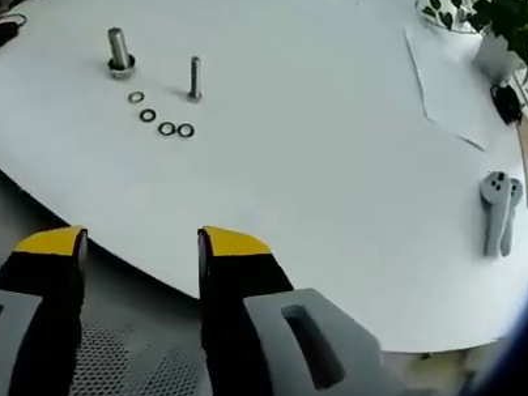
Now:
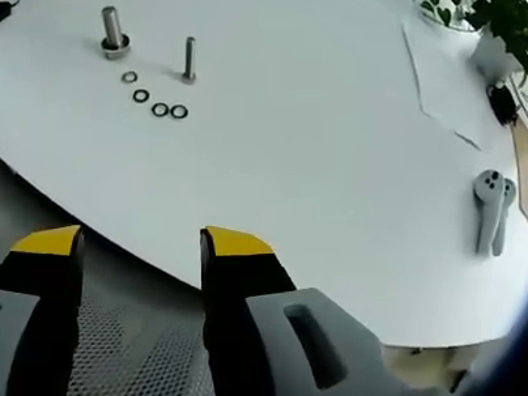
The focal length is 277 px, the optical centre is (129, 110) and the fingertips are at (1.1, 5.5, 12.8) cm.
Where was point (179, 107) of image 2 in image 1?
[186, 125]
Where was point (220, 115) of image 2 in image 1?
[225, 132]
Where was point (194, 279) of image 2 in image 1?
[192, 288]
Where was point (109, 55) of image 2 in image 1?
[116, 75]
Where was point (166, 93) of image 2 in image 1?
[173, 112]
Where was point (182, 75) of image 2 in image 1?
[188, 94]
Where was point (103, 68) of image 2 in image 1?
[110, 88]
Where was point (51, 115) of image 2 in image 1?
[58, 135]
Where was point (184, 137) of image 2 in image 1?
[190, 155]
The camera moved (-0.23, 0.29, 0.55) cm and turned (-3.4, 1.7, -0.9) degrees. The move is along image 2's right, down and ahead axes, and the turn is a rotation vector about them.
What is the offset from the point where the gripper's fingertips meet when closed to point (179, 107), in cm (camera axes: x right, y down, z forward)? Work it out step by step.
Match in image 1: (186, 125)
Lens distortion: small
Corrected for the turn = (186, 125) rotated by (3.4, -1.7, 0.9) degrees = (177, 109)
Parallax in x = 177 - 179 = -2 px, too small to triangulate
Estimated depth ≈ 29.6 cm
Right of the camera = (x - centre x) * depth / focal length = (179 - 129) * 29.6 / 277 = 5.3 cm
Down from the camera = (y - centre y) * depth / focal length = (107 - 110) * 29.6 / 277 = -0.3 cm
From the fingertips = (right, down, depth) - fingertips = (5.3, -0.3, 29.6) - (1.1, 5.5, 12.8) = (4.2, -5.8, 16.8) cm
Would closing now pinch that exact spot? no
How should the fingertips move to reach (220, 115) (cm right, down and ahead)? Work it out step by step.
Match in image 1: (225, 132)
Lens distortion: small
Corrected for the turn = (225, 132) rotated by (3.4, -1.7, 0.9) degrees = (215, 117)
Parallax in x = 215 - 220 = -5 px, too small to triangulate
Estimated depth ≈ 28.3 cm
Right of the camera ≈ 9.6 cm
Down from the camera ≈ 0.6 cm
From the fingertips = (right, down, depth) - fingertips = (9.6, 0.6, 28.3) - (1.1, 5.5, 12.8) = (8.5, -4.9, 15.5) cm
Would closing now pinch that exact spot? no
